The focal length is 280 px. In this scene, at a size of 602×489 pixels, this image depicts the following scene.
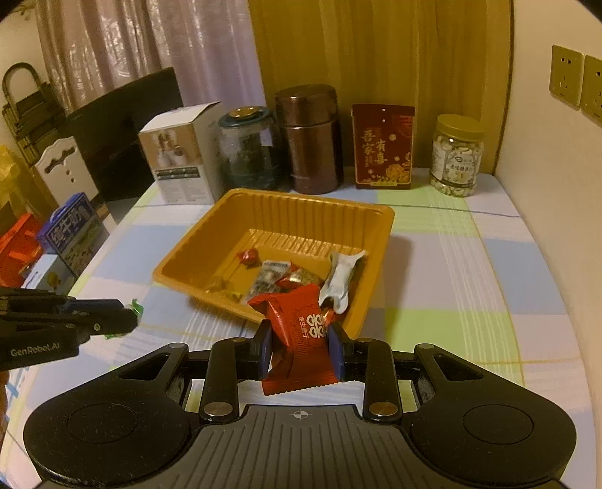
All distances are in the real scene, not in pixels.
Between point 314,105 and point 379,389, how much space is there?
457mm

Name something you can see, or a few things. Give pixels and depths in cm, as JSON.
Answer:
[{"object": "red snack packet", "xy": [301, 331], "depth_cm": 13.1}, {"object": "orange tray", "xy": [196, 248], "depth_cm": 39.6}]

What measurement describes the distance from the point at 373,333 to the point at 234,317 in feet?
0.585

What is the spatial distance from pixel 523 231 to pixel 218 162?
1.984 feet

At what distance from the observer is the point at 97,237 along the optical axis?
828 millimetres

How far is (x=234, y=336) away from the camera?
339mm

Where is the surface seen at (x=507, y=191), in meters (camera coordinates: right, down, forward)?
(0.442, -0.147, 0.475)

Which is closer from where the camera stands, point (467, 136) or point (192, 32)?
point (467, 136)

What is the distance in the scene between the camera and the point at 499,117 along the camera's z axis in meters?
0.428

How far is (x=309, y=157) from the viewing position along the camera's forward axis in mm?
482

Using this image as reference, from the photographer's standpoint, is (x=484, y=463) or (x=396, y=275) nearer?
(x=484, y=463)

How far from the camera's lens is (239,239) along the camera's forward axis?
46.6cm

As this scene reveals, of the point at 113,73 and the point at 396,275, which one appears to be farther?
the point at 113,73

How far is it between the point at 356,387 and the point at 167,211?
512 millimetres

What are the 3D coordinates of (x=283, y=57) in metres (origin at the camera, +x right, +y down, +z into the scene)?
(-0.034, -0.384, 0.436)

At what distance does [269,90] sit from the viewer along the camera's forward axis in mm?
489

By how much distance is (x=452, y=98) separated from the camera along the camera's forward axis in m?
0.433

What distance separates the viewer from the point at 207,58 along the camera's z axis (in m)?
1.107
